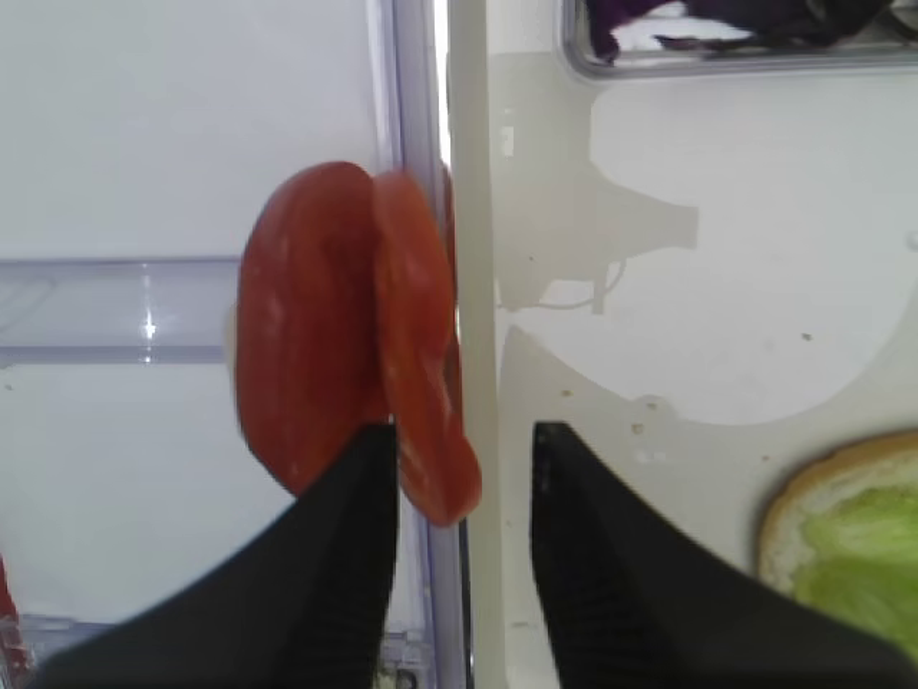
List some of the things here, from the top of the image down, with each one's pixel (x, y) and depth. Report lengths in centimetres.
clear plastic container: [641, 55], 18.4 cm
clear plastic container: [144, 142], 21.0 cm
red sausage: [307, 373], 15.8 cm
round bread slice: [890, 461], 19.7 cm
red sausage: [441, 472], 16.2 cm
green lettuce: [862, 573], 20.1 cm

